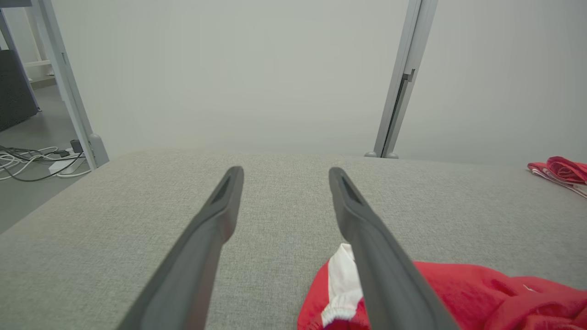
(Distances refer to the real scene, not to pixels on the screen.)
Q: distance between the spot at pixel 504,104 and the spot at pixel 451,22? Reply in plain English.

Close to 30.3 cm.

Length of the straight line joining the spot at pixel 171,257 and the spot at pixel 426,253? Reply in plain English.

approx 25.2 cm

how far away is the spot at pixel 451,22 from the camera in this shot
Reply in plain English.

About 55.9 cm.

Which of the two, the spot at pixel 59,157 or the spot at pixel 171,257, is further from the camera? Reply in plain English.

The spot at pixel 59,157 is farther.

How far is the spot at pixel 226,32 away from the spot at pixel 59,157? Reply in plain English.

119.3 cm

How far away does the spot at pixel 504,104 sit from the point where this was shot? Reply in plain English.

The camera is 64.1 cm from the spot at pixel 504,104.

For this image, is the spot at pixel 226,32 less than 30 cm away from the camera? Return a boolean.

False

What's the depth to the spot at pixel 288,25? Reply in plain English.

Somewhere near 59.1 cm.

